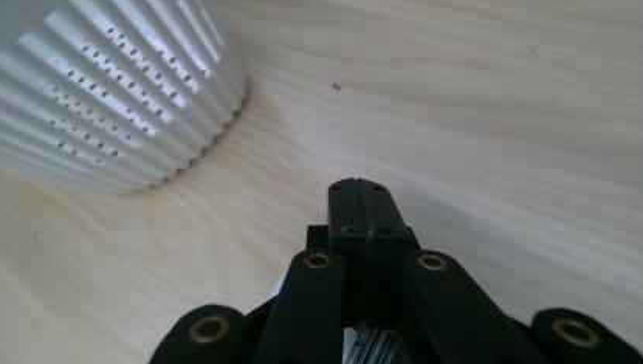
Question: how far away is the point at x=355, y=45 from the camera in this shot
Answer: approximately 16.7 cm

Question: quick q: the point at x=400, y=141 farther from cam than the point at x=96, y=62? Return a boolean.
Answer: true

Question: Compute the norm of the vector from the point at x=529, y=90 to the point at x=355, y=45.
Answer: approximately 8.1 cm

Question: Please report the distance between the lens and the point at x=529, y=90.
Answer: approximately 13.9 cm

Question: Estimate depth: the point at x=217, y=140.
Answer: approximately 16.4 cm

Question: How far does the camera sit from the point at x=601, y=70?
Answer: approximately 13.5 cm

